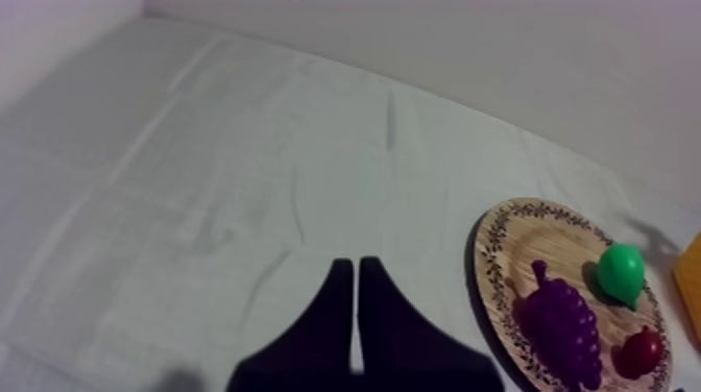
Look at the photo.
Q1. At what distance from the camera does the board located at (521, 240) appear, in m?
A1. 0.439

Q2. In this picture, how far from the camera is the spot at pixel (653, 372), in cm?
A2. 32.1

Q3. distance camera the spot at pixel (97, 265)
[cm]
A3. 29.3

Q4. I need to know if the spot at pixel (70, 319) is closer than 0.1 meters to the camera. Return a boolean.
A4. false

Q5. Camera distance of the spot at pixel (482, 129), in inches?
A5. 24.5

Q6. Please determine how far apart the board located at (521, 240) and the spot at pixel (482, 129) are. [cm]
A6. 24.4

